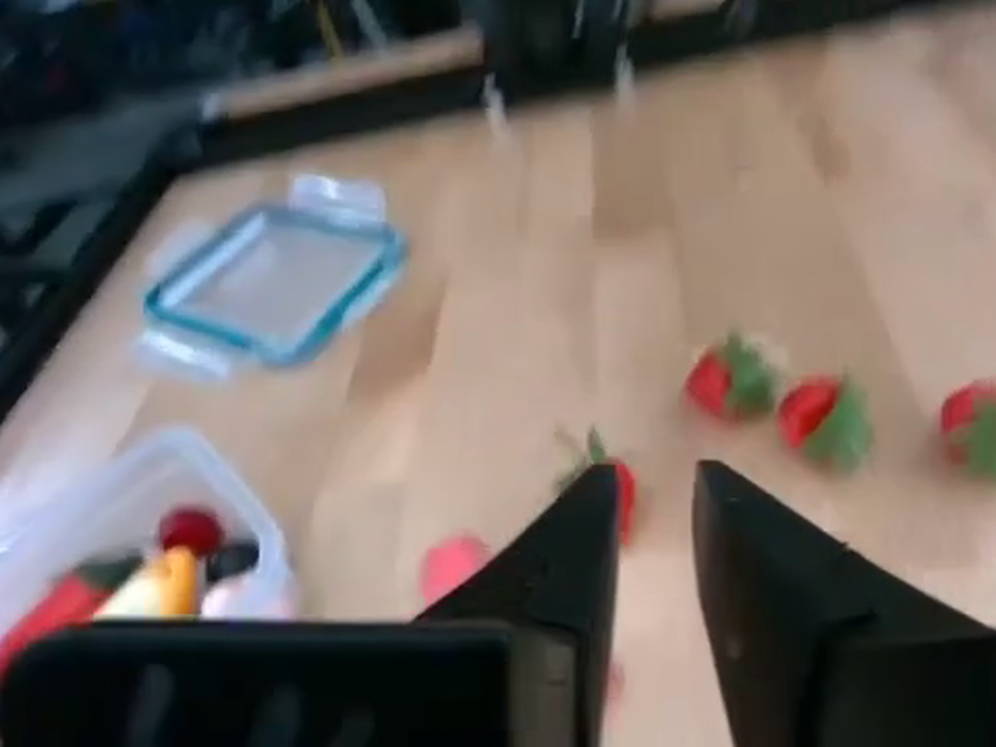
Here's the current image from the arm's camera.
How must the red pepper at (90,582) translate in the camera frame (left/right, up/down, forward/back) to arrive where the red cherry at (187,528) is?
Right by 3.2 centimetres; up by 2.0 centimetres; forward by 1.5 centimetres.
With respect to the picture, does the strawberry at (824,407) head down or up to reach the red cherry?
Down.
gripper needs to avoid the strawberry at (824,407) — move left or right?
Left.
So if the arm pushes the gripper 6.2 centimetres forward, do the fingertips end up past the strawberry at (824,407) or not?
No.
